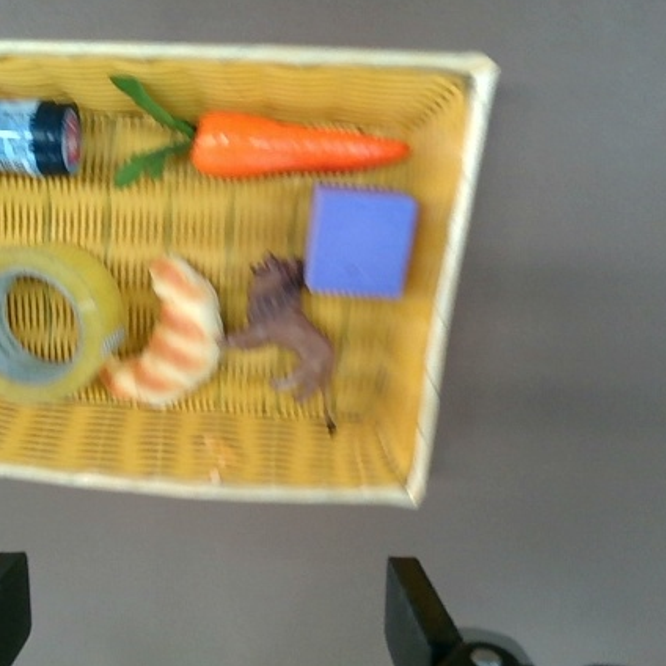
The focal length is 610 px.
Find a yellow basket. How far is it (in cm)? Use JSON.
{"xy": [237, 440], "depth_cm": 46.6}
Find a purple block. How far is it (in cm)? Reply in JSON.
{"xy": [363, 230], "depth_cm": 37.8}
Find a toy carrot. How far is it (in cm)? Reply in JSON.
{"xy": [230, 143], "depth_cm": 38.8}
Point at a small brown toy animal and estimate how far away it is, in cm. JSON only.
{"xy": [275, 316], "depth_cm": 42.6}
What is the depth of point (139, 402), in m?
0.490
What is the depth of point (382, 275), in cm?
38.5
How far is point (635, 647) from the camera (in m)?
0.547
